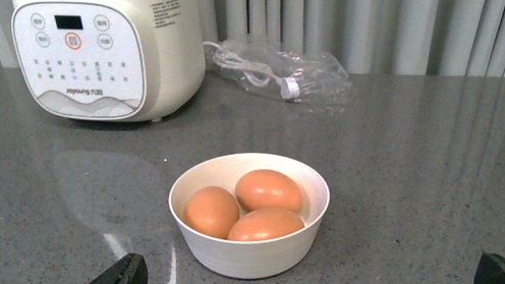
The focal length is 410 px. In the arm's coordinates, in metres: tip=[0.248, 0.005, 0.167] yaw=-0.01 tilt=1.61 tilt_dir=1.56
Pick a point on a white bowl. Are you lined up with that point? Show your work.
White bowl: at (250, 256)
Where the gripper would land if it went straight down: below the picture
Error right in the picture ~ -0.022 m
Error up in the picture ~ 0.128 m
Picture right, in the arm's axes = (cos(yaw), sin(yaw)) = (cos(-0.01), sin(-0.01)) = (1.000, -0.010)
Picture up, in the arm's axes = (-sin(yaw), cos(yaw)) = (0.010, 1.000)
Move = error right * picture right + error up * picture up = -0.022 * (1.000, -0.010) + 0.128 * (0.010, 1.000) = (-0.021, 0.128) m
New position = tip + move = (0.248, 0.005) + (-0.021, 0.128) = (0.227, 0.133) m
Distance to move = sqrt((-0.021)**2 + 0.128**2) = 0.130 m
Lined up (within 0.02 m)? 0.130 >= 0.02, so no
